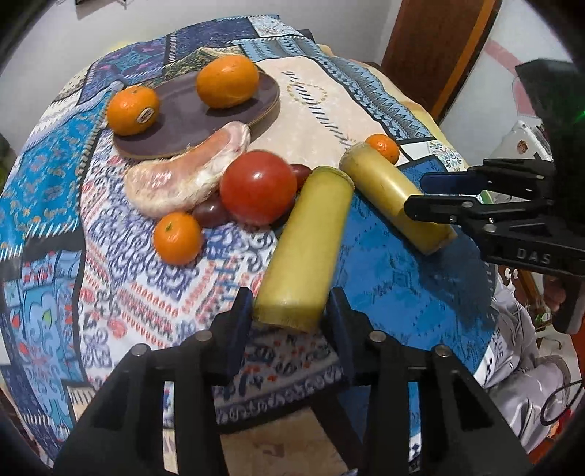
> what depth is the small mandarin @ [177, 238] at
0.122 meters
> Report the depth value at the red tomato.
0.123 meters
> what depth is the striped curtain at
Not in the image
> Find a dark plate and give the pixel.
[182, 121]
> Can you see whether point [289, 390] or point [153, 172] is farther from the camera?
Point [153, 172]
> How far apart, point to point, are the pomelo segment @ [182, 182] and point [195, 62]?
0.316 meters
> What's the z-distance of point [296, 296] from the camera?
0.102 meters
